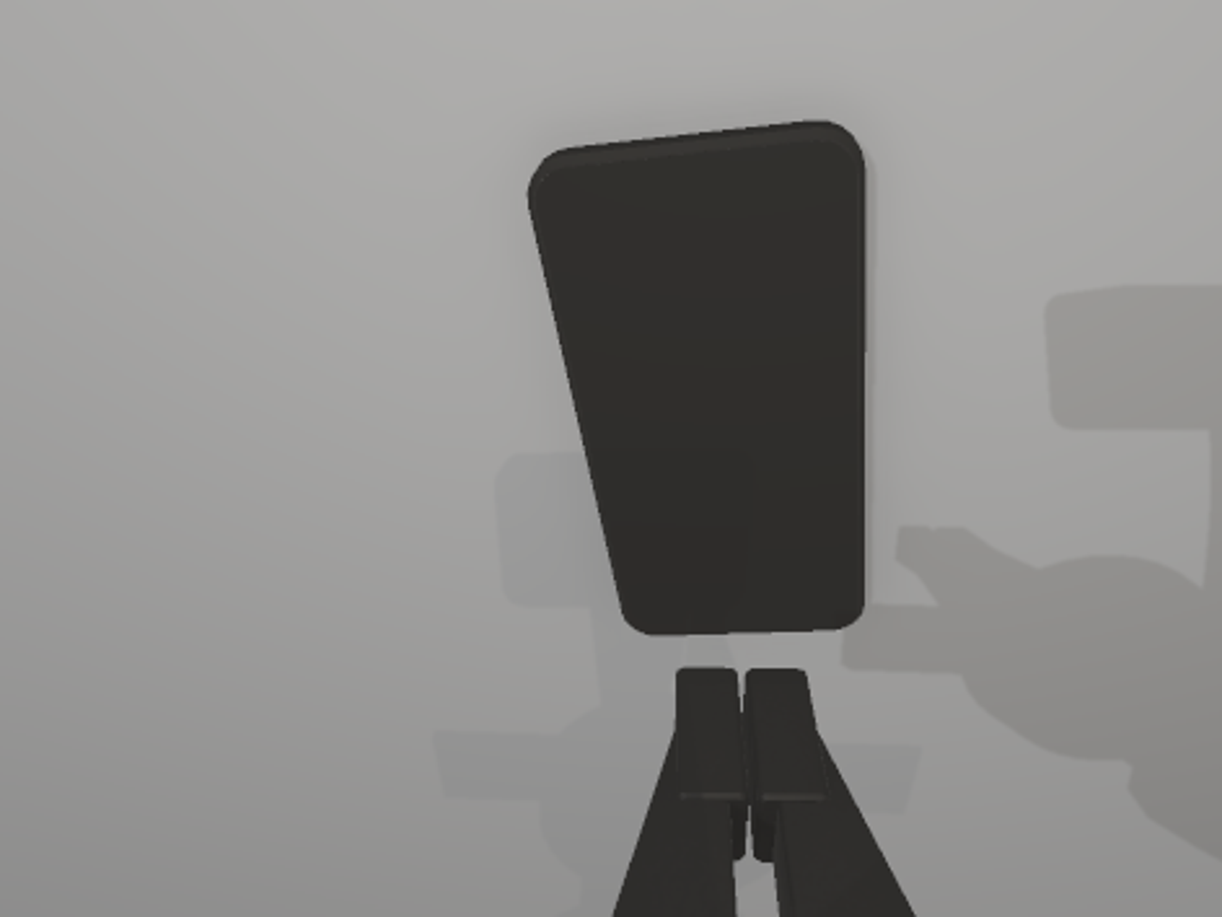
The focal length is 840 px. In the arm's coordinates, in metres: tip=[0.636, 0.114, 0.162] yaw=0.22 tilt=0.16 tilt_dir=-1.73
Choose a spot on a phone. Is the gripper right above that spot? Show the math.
Phone: pixel (718, 369)
Going straight down, the gripper lands at: (739, 356)
Error right in the image ≈ -0.004 m
Error up in the image ≈ -0.003 m
Image right, in the arm's axes = (cos(yaw), sin(yaw)) = (cos(0.22), sin(0.22)) = (0.976, 0.218)
Image up, in the arm's axes = (-sin(yaw), cos(yaw)) = (-0.218, 0.976)
Move = error right × image right + error up × image up = -0.004 × (0.976, 0.218) + (-0.003) × (-0.218, 0.976) = (-0.003, -0.004) m
New position = tip + move = (0.636, 0.114) + (-0.003, -0.004) = (0.633, 0.110) m
Length of the move = √((-0.003)² + (-0.004)²) = 0.005 m
Lined up (within 0.02 m)? 0.005 < 0.02, so yes
